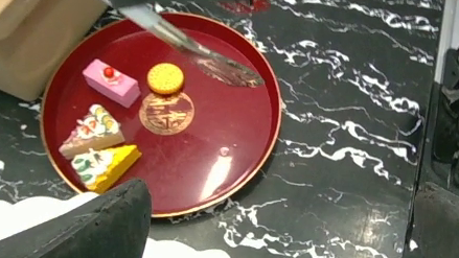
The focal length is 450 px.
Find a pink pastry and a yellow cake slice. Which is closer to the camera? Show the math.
Pink pastry: at (115, 86), depth ~ 57.5 cm
Yellow cake slice: at (100, 165), depth ~ 52.2 cm
Compare the depths: 52.2 < 57.5
Closer: yellow cake slice
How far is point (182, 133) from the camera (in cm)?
59.3
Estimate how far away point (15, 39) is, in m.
0.493
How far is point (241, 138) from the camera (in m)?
0.600
